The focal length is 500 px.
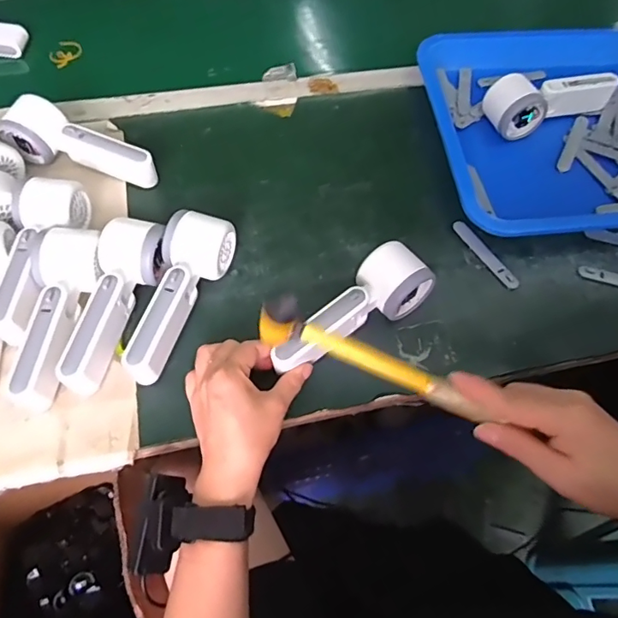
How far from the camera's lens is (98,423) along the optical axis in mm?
431

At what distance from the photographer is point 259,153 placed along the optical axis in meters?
0.60

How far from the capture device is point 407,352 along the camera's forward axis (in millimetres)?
471

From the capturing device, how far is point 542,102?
575 millimetres

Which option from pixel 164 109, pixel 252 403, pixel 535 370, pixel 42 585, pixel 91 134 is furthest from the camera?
pixel 42 585

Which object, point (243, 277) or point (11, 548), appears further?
point (11, 548)

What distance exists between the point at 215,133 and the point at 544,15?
1.34 metres

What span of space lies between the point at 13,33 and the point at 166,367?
21.12 inches

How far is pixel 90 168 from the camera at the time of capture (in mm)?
563

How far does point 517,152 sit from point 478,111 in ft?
0.24

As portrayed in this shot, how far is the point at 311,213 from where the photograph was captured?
1.827ft

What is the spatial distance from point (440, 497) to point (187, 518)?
842mm

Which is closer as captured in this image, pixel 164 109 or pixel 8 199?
pixel 8 199

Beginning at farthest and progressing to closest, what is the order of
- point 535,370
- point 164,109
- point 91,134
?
point 164,109
point 91,134
point 535,370

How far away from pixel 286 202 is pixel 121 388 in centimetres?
26.3

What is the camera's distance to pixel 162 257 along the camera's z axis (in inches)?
18.75

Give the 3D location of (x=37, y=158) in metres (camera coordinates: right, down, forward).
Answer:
(-0.298, -0.165, 0.557)

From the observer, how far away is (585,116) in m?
0.63

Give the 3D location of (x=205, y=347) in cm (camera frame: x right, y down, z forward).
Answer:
(-8.9, 3.3, 43.8)

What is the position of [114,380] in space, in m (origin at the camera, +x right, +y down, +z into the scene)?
(-0.172, 0.063, 0.448)

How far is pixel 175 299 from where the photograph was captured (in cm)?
44.6

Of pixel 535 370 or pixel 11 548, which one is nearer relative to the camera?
pixel 535 370

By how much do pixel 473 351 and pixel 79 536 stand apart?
0.81 meters
